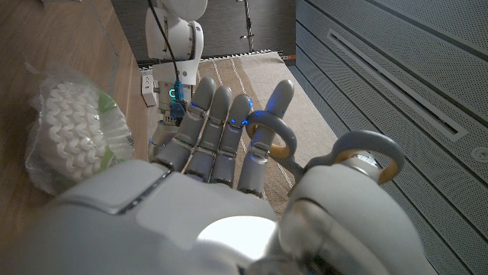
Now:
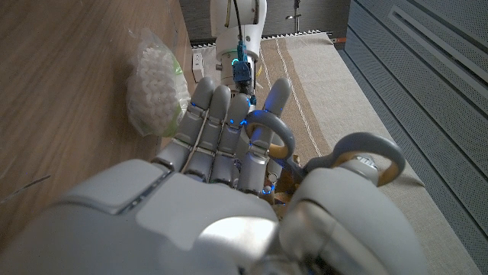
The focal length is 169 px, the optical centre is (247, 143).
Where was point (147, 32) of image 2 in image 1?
[56, 66]
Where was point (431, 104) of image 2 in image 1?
[369, 110]
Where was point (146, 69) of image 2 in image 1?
[55, 111]
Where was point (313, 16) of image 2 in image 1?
[264, 36]
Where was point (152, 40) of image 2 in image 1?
[65, 75]
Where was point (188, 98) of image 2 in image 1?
[128, 132]
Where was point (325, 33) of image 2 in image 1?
[276, 53]
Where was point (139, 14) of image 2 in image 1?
[53, 40]
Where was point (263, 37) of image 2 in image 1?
[218, 57]
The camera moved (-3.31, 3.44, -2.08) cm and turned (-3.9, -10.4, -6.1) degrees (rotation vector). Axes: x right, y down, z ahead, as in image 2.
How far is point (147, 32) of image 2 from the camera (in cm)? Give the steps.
Match in image 1: (56, 66)
Lens distortion: small, but non-square pixels can throw off triangulation
Depth ≈ 28.2 cm
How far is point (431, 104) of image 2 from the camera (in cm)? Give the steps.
Match in image 1: (369, 110)
Lens distortion: small
Corrected for the turn = (369, 110) rotated by (3.9, 10.4, 6.1) degrees = (430, 109)
Shift in y = 109 - 104 = 5 px, too small to triangulate
Depth ≈ 116.2 cm
